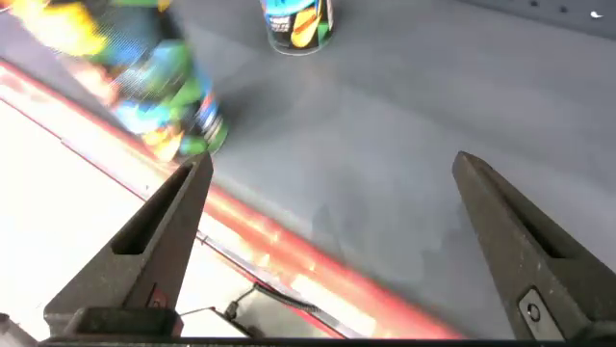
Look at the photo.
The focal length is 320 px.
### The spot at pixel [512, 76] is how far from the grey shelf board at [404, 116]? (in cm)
approx. 10.5 cm

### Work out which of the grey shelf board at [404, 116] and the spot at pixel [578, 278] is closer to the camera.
the spot at pixel [578, 278]

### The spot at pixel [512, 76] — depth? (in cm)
approx. 27.7 cm

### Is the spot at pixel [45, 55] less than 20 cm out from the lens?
nope

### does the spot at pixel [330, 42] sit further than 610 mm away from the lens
nope

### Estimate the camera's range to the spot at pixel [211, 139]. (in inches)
approx. 9.8 in

